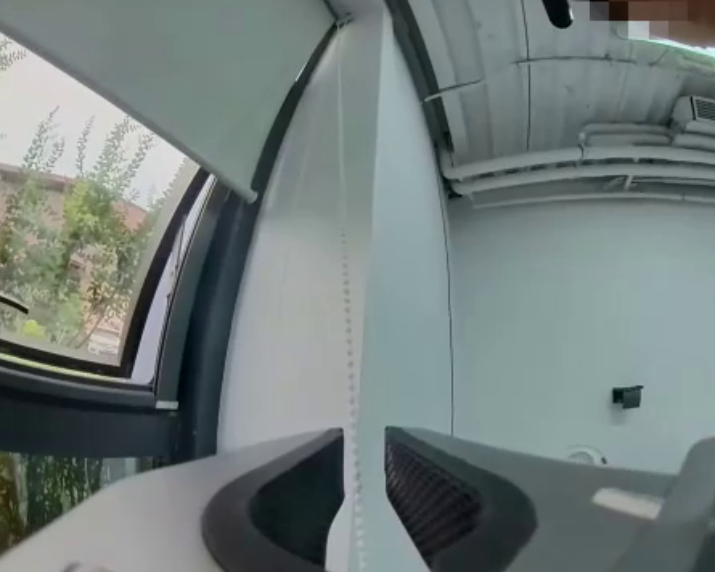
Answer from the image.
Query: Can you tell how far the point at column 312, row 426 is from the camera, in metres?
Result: Around 0.219m
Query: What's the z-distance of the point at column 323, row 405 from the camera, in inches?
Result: Around 8.7in
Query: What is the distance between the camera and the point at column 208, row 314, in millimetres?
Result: Around 317mm
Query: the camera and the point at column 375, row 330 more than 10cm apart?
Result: Yes
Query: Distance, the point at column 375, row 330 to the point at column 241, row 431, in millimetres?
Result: Around 219mm
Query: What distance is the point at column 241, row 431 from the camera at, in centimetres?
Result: Around 26.3cm
